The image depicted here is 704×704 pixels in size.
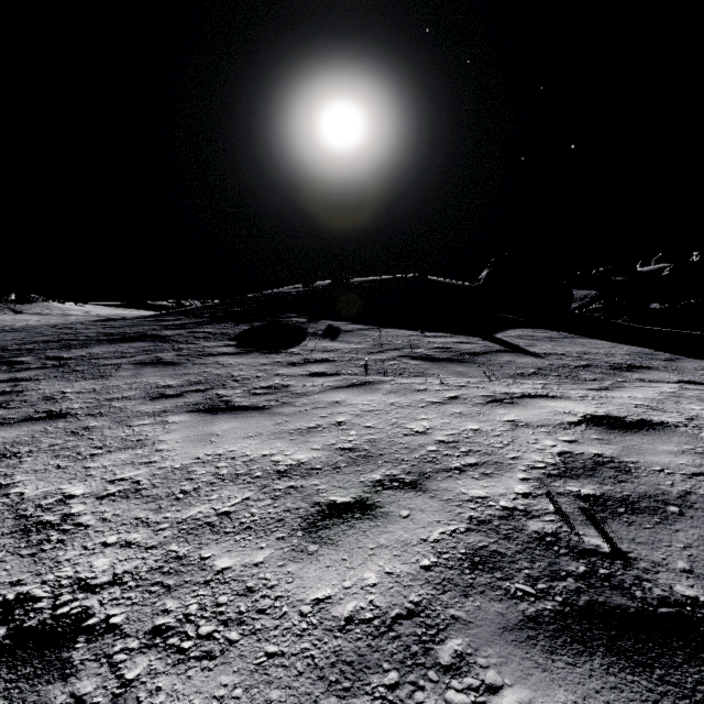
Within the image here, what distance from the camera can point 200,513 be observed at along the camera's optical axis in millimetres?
2008

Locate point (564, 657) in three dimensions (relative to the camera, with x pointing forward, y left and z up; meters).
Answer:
(1.09, -0.66, -0.95)

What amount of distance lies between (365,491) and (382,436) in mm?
858

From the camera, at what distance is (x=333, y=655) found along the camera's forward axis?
112 centimetres

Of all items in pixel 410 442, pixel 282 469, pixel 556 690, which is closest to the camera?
pixel 556 690

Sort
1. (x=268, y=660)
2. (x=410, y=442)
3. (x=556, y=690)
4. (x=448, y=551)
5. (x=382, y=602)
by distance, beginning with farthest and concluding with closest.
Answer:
(x=410, y=442) → (x=448, y=551) → (x=382, y=602) → (x=268, y=660) → (x=556, y=690)

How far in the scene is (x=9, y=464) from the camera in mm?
3096

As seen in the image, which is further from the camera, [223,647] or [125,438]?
[125,438]

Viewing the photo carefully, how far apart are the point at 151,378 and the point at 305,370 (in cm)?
269

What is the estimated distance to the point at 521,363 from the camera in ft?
21.4

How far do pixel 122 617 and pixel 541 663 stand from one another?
148cm

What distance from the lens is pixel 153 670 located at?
3.68ft

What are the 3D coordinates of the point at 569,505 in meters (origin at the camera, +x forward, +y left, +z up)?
(1.80, -1.11, -0.78)

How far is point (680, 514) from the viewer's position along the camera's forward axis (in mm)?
1700

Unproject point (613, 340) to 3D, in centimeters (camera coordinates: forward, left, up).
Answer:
(967, -718, 32)

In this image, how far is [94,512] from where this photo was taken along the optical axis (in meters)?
2.13

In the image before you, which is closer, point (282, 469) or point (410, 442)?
point (282, 469)

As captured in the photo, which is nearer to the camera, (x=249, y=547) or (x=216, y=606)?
(x=216, y=606)

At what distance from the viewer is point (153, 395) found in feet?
16.9

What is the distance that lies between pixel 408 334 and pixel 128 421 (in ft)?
22.7

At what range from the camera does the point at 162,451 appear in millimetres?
3051

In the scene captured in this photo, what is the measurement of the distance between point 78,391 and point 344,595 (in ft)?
19.9

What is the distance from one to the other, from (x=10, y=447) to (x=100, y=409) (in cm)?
109
